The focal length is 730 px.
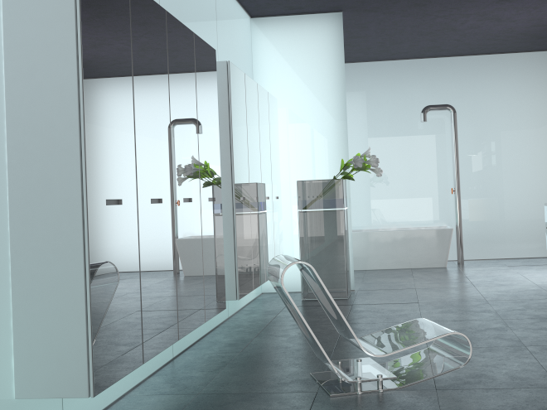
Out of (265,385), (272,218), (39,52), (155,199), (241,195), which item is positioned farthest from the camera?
(272,218)

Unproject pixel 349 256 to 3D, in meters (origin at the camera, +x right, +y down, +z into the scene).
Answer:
(0.99, 0.67, 9.58)

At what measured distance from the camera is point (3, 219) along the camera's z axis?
363 cm

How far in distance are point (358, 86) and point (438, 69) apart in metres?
1.52

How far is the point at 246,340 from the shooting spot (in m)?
6.74

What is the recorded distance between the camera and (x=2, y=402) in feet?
11.7

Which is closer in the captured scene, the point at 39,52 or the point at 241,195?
the point at 39,52

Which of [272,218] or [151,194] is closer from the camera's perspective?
[151,194]

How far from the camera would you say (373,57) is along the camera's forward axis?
13.2 meters

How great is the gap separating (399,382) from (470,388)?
47 cm

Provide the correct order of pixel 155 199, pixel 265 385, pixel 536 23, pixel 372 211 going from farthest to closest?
pixel 372 211 → pixel 536 23 → pixel 265 385 → pixel 155 199

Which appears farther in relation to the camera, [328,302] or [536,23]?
[536,23]

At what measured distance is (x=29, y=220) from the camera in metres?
3.66

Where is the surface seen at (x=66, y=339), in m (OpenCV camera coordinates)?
(-0.99, 0.64, 3.63)

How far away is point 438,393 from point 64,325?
7.69 feet

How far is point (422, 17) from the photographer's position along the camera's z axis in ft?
33.9

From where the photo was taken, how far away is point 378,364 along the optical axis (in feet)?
16.9

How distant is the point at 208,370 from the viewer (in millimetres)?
5636

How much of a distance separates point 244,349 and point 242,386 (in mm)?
1288

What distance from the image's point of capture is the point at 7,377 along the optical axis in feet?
11.9

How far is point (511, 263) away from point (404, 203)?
228 cm

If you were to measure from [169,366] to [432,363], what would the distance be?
2073 millimetres

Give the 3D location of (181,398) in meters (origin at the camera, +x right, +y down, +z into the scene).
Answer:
(-0.60, 1.26, 4.88)
